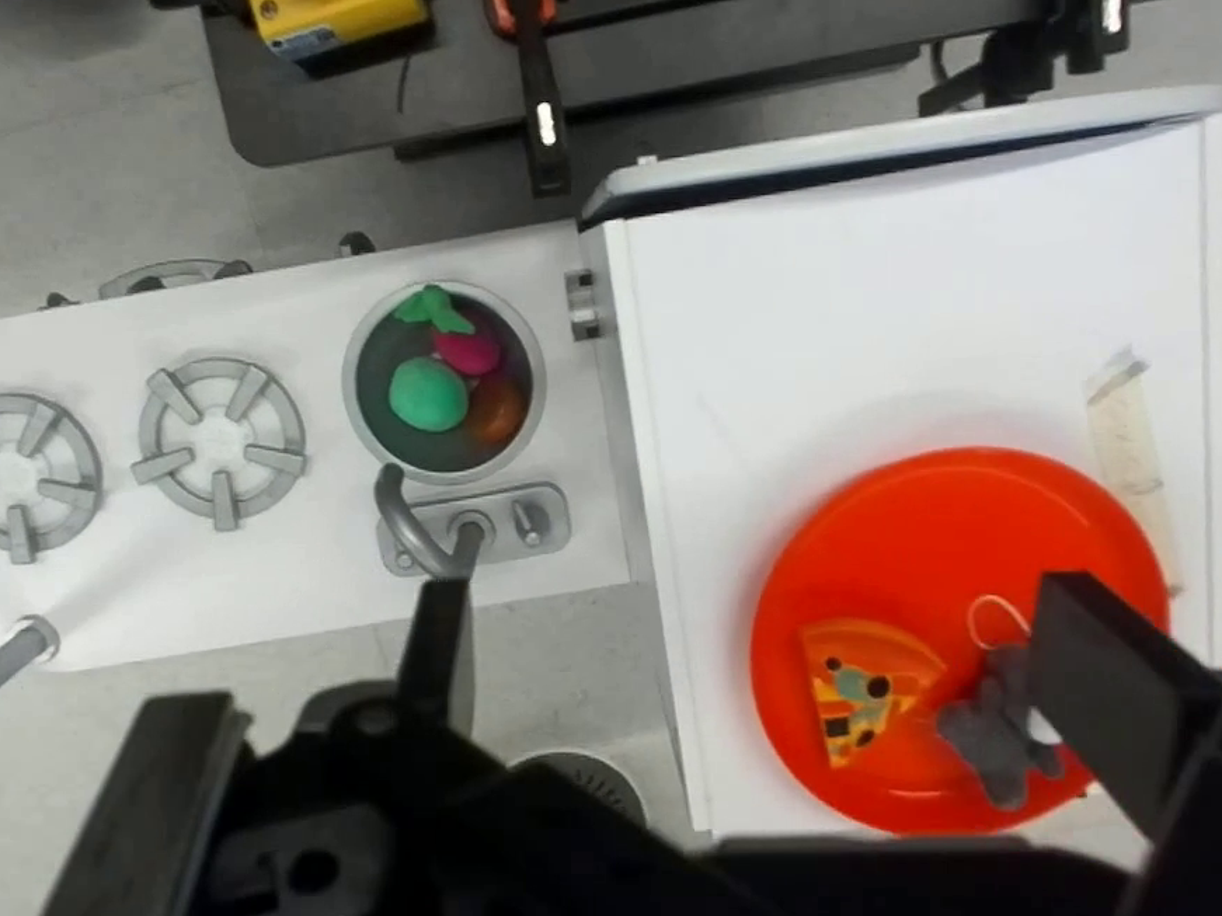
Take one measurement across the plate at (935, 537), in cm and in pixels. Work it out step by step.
True size ≈ 18.4 cm
Edges: (855, 820), (1040, 456)
Apparent size = √((1040 − 855)² + (820 − 456)²) = 408 px
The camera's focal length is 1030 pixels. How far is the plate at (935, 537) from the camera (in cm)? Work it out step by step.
Depth = focal length × true size ÷ apparent size = 1030 × 18.4 ÷ 408 = 46.5 cm
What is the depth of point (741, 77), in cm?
53.2
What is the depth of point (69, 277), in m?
1.281
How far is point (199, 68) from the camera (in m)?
1.225
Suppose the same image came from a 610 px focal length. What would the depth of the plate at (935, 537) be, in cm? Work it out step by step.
Depth = focal length × true size ÷ apparent size = 610 × 18.4 ÷ 408 = 27.5 cm
